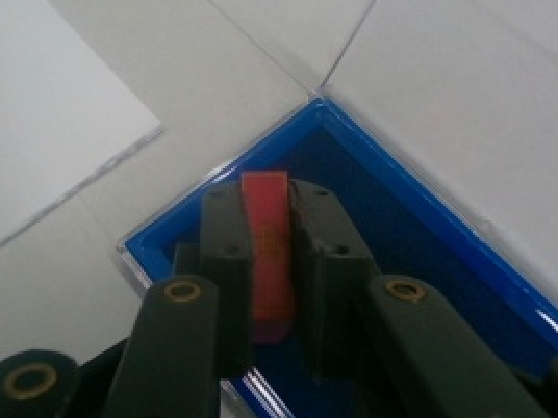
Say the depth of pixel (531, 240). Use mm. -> 162 millimetres
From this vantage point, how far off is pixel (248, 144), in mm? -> 165 millimetres
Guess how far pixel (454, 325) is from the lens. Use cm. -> 6.7 centimetres
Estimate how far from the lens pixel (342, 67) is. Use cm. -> 18.1 centimetres
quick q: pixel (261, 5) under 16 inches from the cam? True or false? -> true
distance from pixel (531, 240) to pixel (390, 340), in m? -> 0.120 metres
